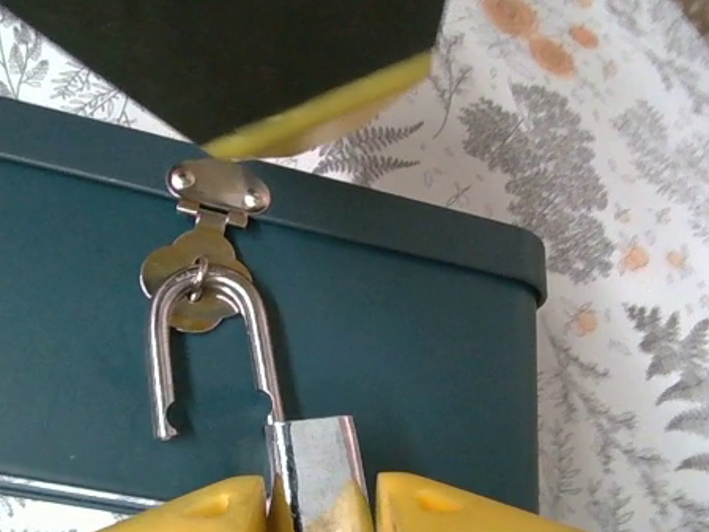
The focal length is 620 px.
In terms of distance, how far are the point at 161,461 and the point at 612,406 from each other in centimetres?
24.6

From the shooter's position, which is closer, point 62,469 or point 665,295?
point 62,469

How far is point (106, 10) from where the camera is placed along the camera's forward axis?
0.066m

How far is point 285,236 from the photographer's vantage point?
136 millimetres

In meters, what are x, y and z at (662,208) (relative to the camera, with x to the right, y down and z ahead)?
(0.179, -0.034, 0.370)

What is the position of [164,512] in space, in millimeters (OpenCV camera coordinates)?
(-24, 31, 76)

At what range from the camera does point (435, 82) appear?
14.09 inches

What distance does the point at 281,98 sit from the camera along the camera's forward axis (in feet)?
0.274

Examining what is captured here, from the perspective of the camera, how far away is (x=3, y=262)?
11.8 cm

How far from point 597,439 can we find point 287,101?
25.9 centimetres

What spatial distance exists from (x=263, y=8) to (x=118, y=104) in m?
0.242

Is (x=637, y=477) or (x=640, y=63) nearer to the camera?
(x=637, y=477)

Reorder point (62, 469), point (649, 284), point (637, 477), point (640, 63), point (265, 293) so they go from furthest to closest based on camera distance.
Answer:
point (640, 63), point (649, 284), point (637, 477), point (265, 293), point (62, 469)

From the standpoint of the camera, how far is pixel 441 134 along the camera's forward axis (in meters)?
0.342

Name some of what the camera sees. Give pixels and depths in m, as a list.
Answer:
- padlock (319, 496): 0.092 m
- silver latch (219, 189): 0.134 m
- shackle (260, 348): 0.123 m

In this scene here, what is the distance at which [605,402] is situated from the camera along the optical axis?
299 millimetres

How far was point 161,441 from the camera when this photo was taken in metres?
0.115

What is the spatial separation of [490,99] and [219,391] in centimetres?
29.3
